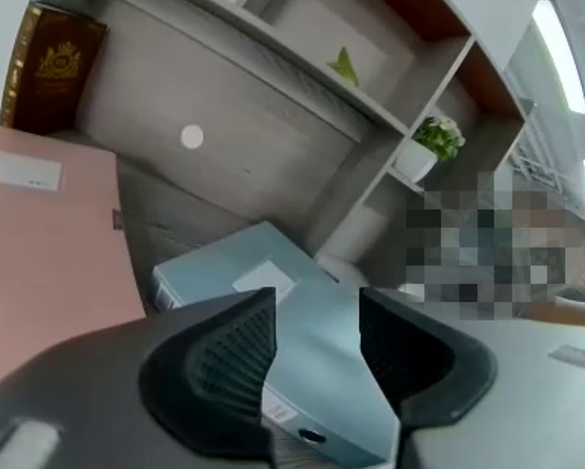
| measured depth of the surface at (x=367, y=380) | 27 cm |
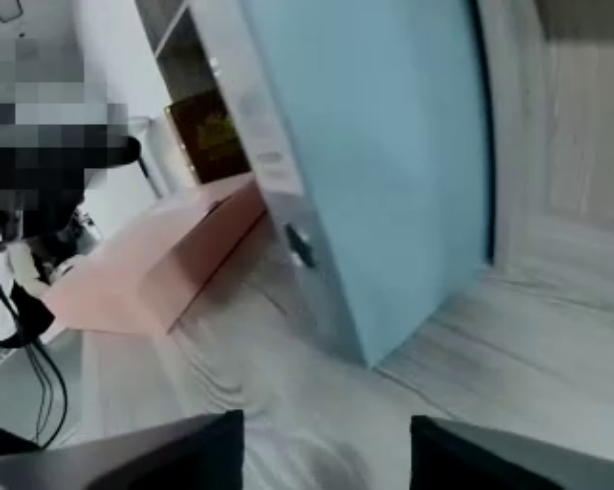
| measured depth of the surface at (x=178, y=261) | 29 cm |
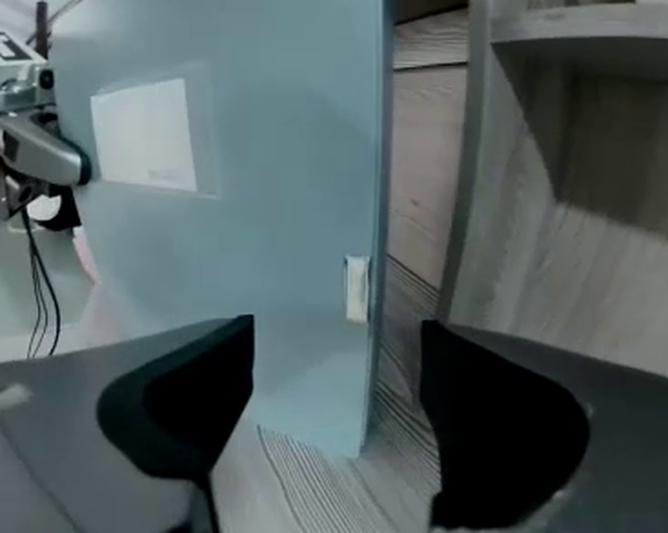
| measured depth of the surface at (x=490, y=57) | 8 cm |
